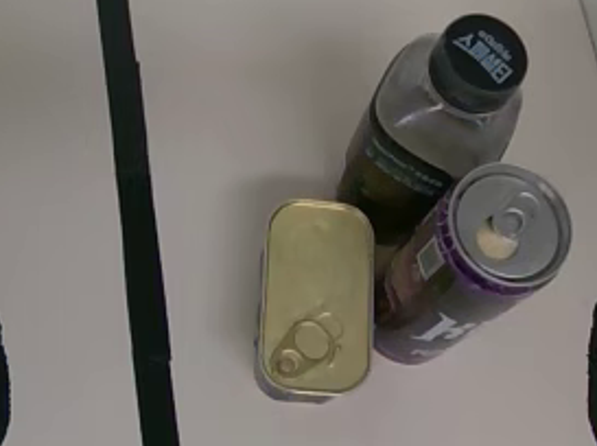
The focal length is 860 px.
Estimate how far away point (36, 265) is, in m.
0.453
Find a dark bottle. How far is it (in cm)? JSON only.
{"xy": [442, 112], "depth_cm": 37.9}
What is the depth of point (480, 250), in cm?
35.1
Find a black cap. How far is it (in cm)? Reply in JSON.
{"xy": [477, 64], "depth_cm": 35.9}
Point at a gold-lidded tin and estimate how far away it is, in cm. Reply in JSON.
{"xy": [318, 261], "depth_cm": 44.1}
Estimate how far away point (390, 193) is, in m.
0.432
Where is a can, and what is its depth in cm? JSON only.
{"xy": [493, 243], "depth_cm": 35.3}
